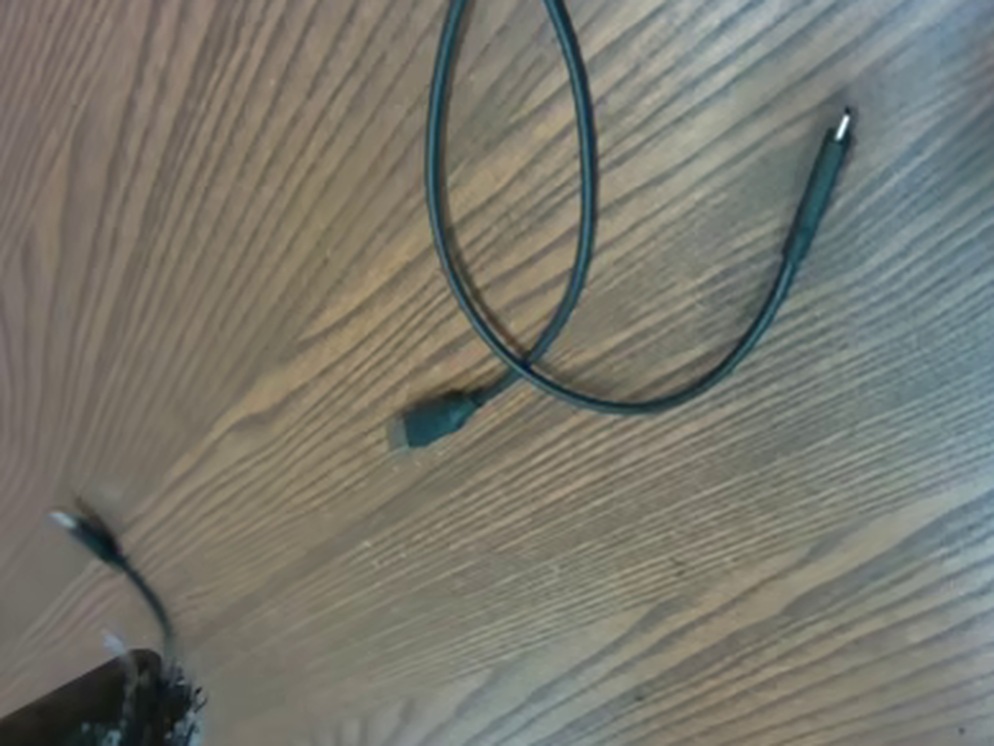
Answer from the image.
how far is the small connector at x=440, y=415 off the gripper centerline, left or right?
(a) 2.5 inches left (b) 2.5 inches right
a
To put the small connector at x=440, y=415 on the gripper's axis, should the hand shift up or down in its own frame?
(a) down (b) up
a
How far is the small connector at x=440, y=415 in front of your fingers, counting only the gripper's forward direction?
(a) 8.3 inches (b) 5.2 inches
a
